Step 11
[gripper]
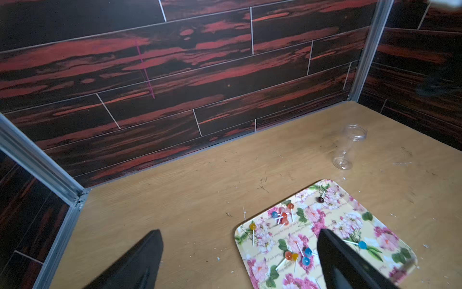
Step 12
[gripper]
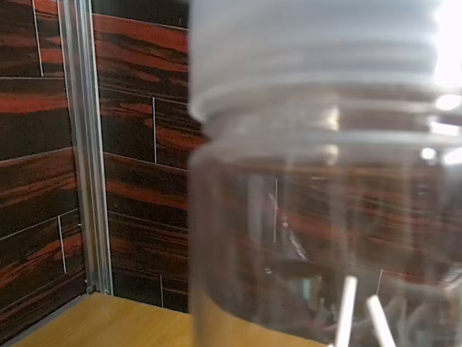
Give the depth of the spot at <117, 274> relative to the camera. ~0.889 m
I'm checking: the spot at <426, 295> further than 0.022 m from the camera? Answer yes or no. yes
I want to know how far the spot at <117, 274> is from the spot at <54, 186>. ~0.208 m
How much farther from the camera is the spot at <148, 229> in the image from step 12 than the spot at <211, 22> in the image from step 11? 0.413 m
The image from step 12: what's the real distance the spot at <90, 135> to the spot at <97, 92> ~0.075 m
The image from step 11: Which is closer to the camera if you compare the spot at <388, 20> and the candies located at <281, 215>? the candies located at <281, 215>
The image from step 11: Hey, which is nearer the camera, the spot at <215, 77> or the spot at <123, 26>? the spot at <123, 26>
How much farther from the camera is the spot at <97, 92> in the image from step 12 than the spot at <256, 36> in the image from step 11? 0.339 m
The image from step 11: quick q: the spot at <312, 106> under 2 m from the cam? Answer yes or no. yes
